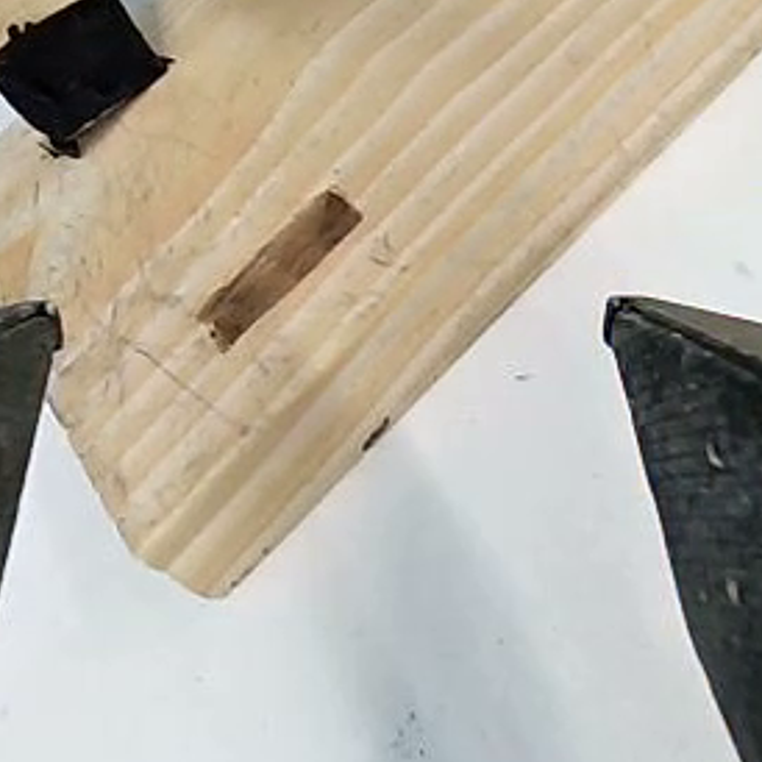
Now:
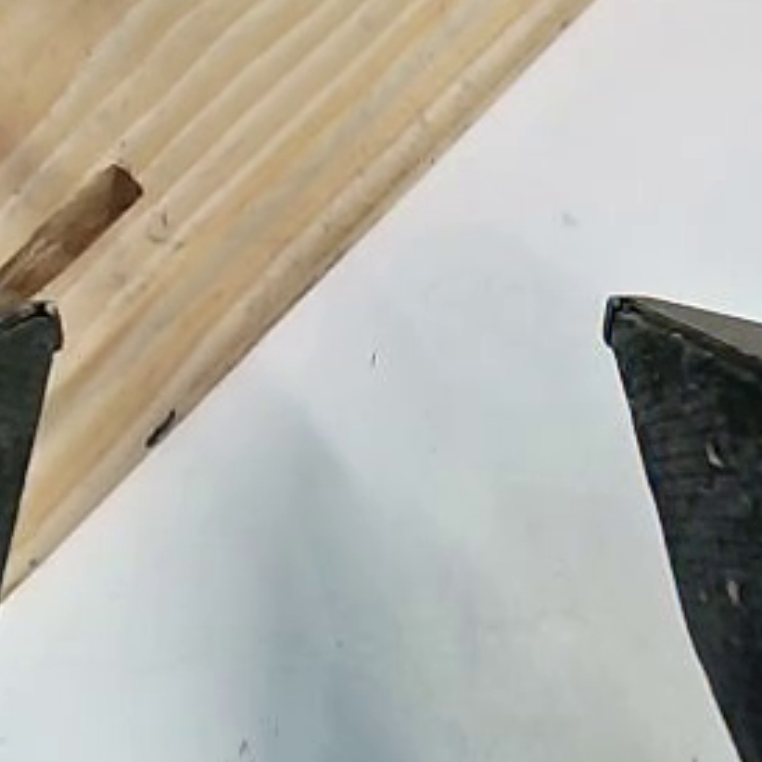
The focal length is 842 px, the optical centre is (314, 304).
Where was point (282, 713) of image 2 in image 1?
[448, 693]
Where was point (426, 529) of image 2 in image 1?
[588, 548]
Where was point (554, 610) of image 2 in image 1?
hidden
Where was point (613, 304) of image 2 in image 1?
on the gripper
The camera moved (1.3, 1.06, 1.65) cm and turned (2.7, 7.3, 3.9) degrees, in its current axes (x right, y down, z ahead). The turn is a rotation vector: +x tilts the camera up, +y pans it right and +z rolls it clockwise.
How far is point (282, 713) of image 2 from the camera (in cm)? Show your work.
In image 1: (448, 693)
Lens distortion: small
Corrected for the turn = (448, 693) rotated by (-2.7, -7.3, -3.9) degrees = (369, 730)
Disparity in x = 369 − 282 = 87 px
Pixels from centre = 369 − 314 = 55 px
Depth = (focal length × move right − pixels from centre × move ahead) ÷ disparity = (842 × 1.3 − 55 × 1.65) ÷ 87 = (1094.6 − 90.75) ÷ 87 = 1003.85 ÷ 87 = 11.5 cm
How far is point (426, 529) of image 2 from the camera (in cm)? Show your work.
In image 1: (588, 548)
Lens distortion: small
Corrected for the turn = (588, 548) rotated by (-2.7, -7.3, -3.9) degrees = (493, 567)
Disparity in x = 493 − 426 = 67 px
Pixels from centre = 493 − 314 = 179 px
Depth = (focal length × move right − pixels from centre × move ahead) ÷ disparity = (842 × 1.3 − 179 × 1.65) ÷ 67 = (1094.6 − 295.35) ÷ 67 = 799.25 ÷ 67 = 11.9 cm
